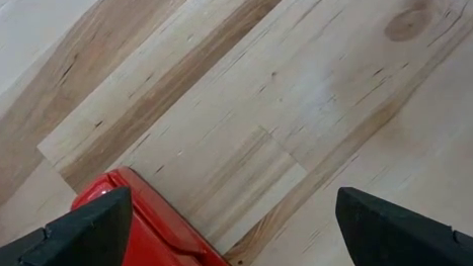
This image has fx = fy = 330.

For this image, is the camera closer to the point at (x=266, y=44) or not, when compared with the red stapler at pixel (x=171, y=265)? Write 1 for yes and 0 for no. 0
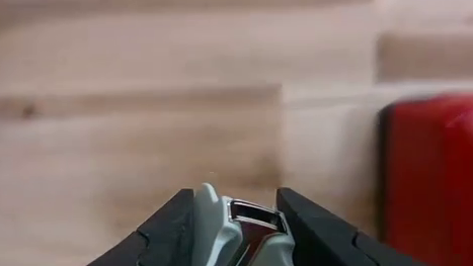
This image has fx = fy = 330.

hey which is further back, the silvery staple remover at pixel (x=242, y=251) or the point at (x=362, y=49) The point at (x=362, y=49)
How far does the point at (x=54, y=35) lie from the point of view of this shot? About 134 mm
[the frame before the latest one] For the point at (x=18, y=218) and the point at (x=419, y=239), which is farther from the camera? The point at (x=18, y=218)
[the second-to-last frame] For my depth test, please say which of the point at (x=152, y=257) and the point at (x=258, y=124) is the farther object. The point at (x=258, y=124)
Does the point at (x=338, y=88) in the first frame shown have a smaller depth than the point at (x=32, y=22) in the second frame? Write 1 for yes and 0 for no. 0
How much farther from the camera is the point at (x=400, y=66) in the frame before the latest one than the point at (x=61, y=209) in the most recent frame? 75 mm
